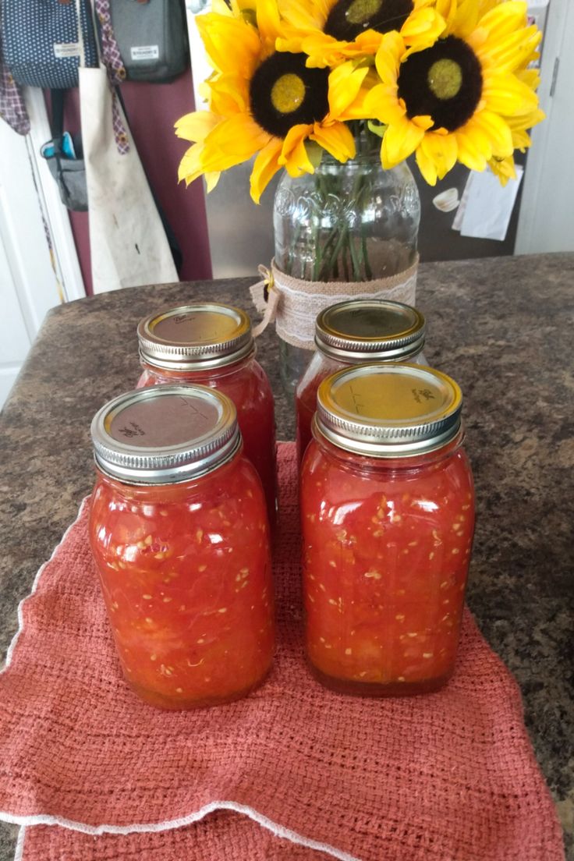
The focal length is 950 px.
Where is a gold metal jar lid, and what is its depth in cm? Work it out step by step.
Location: (165, 434)
Edges: (93, 443), (235, 423)
Apparent size = sqrt((235 - 93)^2 + (443 - 423)^2) = 143 px
Physical size ≈ 8.6 cm
Depth = focal length * physical size / apparent size = 950 * 8.6 / 143 = 57.1 cm
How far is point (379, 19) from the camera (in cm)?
63.2
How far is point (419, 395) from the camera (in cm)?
57.8
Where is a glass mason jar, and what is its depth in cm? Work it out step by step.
Location: (387, 529)
Edges: (381, 695), (391, 366)
Apparent size = sqrt((391 - 381)^2 + (695 - 366)^2) = 329 px
Physical size ≈ 20.1 cm
Depth = focal length * physical size / apparent size = 950 * 20.1 / 329 = 58.0 cm
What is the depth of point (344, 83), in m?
0.611
